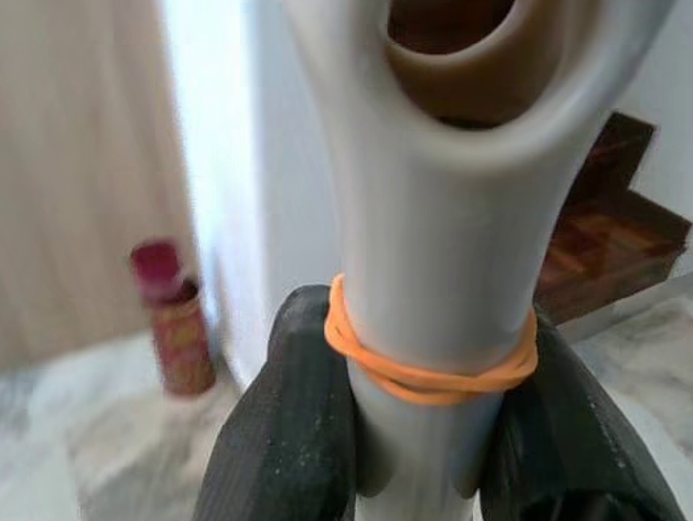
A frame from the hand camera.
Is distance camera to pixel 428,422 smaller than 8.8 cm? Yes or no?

yes

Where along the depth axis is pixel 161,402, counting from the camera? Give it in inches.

40.4

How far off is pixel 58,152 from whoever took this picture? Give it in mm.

901

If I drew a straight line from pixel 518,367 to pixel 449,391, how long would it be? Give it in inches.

0.3

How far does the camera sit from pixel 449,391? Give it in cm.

6.1

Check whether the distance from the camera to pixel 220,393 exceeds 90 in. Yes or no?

no

